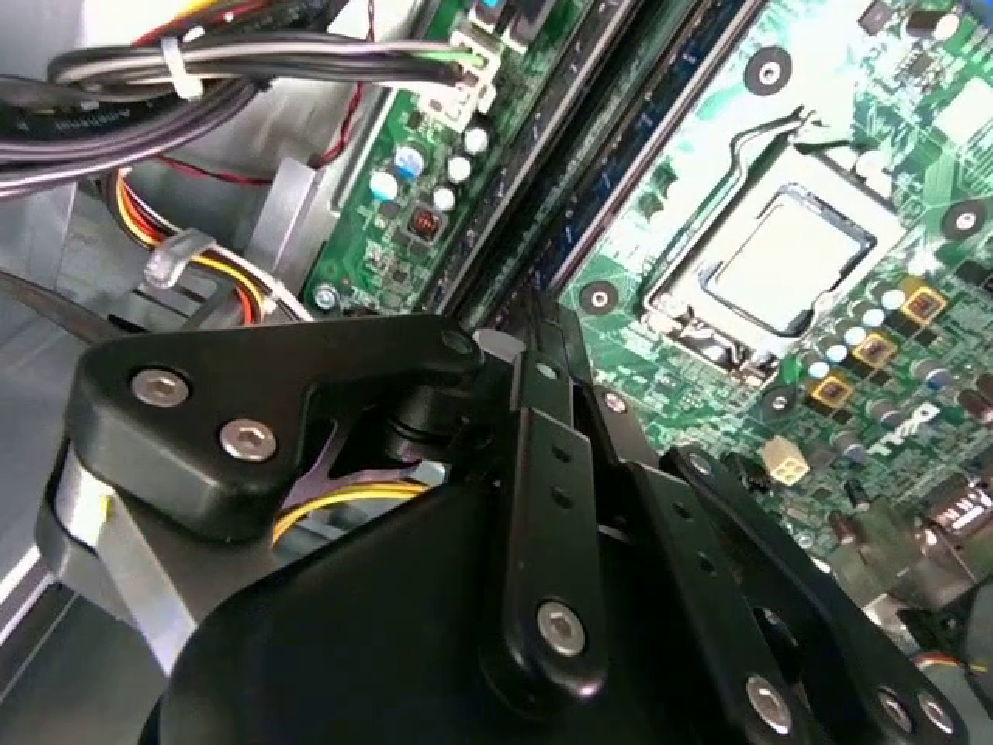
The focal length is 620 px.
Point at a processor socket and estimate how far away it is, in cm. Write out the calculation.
Location: (782, 264)
Opposite edges: (701, 356), (840, 171)
Size in pixels = sqrt((840 - 701)^2 + (356 - 171)^2) = 231 px
Actual size: about 6.5 cm
Distance = focal length * actual size / size in pixels = 620 * 6.5 / 231 = 17.4 cm
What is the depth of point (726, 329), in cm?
19.2
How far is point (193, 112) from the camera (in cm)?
12.0
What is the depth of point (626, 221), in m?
0.179
